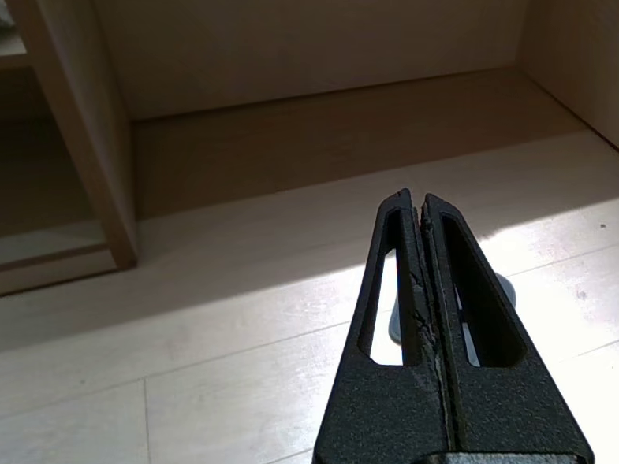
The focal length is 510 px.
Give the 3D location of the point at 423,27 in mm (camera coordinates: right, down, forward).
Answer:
(327, -585, 1413)

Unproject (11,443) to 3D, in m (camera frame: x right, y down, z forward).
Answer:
(-0.420, 0.303, 0.790)

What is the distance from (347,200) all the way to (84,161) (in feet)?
1.718

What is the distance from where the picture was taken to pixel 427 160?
1.236m

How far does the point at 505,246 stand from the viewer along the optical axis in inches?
39.90

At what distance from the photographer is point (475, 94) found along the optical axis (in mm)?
1450

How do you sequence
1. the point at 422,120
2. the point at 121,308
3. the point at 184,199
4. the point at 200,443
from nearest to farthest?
1. the point at 200,443
2. the point at 121,308
3. the point at 184,199
4. the point at 422,120

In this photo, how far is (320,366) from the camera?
0.844 m

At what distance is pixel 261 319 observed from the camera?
3.024 feet

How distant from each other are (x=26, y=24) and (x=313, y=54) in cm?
81.1

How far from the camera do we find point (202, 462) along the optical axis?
2.451ft

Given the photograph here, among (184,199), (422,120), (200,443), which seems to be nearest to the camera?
(200,443)

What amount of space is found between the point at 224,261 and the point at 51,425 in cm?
38.2

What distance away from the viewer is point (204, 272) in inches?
39.69

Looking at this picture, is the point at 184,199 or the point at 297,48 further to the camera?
the point at 297,48

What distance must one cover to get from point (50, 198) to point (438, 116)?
3.095 ft

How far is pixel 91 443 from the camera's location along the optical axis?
781 mm

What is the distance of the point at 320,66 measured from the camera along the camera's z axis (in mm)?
1424

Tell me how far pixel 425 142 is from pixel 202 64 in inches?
23.86

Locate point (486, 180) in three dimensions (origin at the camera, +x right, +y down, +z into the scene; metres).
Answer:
(0.424, -0.124, 1.170)

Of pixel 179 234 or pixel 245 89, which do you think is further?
pixel 245 89

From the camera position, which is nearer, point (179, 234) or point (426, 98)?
point (179, 234)

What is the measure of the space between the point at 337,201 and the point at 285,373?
434 mm
